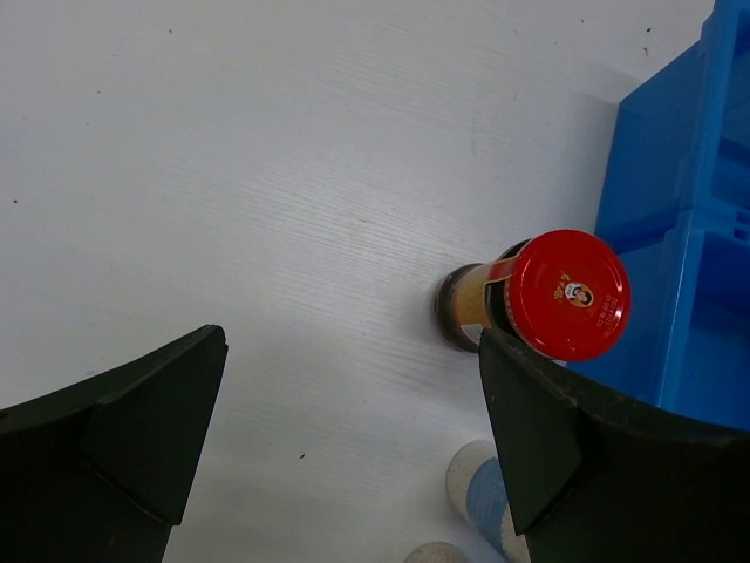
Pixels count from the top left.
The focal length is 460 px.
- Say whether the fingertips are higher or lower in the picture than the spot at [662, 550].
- Higher.
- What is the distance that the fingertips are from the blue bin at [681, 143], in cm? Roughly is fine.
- 28cm.
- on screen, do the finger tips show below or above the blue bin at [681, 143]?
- Below.
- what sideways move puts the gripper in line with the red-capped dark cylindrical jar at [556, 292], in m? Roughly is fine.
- Right by 0.10m.
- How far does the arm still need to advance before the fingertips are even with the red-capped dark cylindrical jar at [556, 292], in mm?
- 58mm.
